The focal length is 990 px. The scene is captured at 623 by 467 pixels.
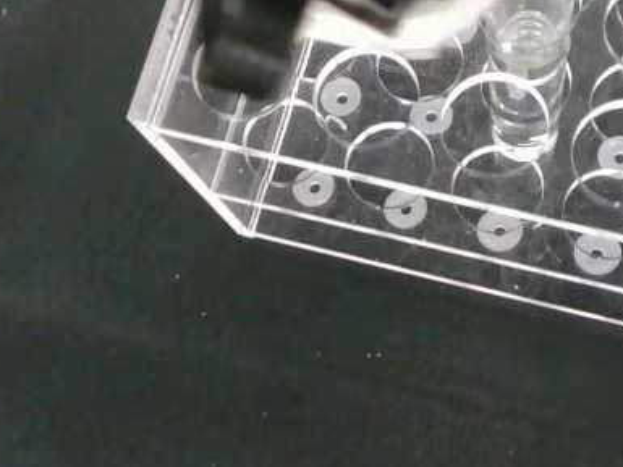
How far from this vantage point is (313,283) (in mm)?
246

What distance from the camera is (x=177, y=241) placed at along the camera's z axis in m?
0.26

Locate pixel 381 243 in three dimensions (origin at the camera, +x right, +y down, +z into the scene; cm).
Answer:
(1.7, 0.2, 24.5)

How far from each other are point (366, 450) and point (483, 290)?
48mm

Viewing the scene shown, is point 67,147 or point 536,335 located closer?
point 536,335

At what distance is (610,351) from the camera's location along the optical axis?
0.23 metres

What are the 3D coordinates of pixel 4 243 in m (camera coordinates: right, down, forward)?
(-0.079, 0.003, 0.265)

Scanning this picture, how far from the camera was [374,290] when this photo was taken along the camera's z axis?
24.2cm

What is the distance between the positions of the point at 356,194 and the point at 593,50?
69mm

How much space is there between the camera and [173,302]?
0.825 feet

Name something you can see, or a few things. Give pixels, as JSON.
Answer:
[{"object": "clear plastic rack", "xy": [550, 246]}, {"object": "clear test tube", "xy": [531, 84]}]

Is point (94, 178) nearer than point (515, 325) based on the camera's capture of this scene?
No

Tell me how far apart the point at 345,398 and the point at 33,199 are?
0.323ft

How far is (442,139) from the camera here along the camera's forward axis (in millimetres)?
247

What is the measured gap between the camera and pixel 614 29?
0.806 ft

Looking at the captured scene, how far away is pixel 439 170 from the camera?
0.24 m

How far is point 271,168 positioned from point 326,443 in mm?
71
